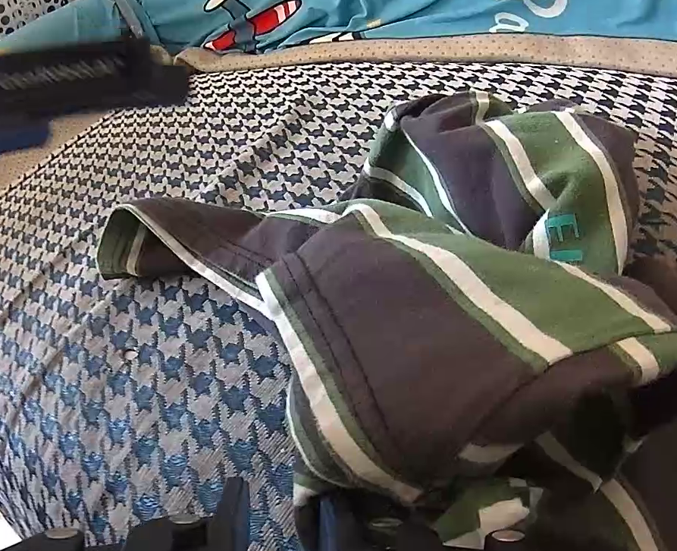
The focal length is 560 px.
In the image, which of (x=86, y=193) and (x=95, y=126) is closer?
(x=86, y=193)

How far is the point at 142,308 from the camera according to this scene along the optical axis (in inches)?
12.84

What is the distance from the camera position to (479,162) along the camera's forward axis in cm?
23.1

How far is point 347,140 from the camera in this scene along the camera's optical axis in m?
0.438

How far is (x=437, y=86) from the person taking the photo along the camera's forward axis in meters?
0.471

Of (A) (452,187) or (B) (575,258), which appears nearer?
(B) (575,258)

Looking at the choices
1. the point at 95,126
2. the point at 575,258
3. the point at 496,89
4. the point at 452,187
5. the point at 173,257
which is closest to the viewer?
the point at 575,258

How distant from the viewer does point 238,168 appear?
0.434m

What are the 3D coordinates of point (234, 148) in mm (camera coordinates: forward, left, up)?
(486, 89, 114)

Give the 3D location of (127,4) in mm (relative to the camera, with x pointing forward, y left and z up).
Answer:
(714, 289, 406)

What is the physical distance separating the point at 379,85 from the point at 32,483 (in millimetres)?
430

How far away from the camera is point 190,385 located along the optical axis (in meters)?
0.266

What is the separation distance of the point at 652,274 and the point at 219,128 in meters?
0.425

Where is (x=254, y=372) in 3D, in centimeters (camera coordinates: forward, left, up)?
(26.4, 4.0, -4.6)

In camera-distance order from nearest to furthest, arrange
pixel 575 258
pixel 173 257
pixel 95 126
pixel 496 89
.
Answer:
pixel 575 258
pixel 173 257
pixel 496 89
pixel 95 126

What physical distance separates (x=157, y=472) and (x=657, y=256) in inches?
10.52

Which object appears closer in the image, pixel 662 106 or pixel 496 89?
pixel 662 106

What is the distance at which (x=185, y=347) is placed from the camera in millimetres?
291

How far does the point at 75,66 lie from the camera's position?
130 millimetres

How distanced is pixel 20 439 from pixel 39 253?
20.1 cm

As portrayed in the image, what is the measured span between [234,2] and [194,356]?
1.821ft

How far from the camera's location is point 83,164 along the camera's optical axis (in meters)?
0.556

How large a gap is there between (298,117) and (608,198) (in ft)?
1.110
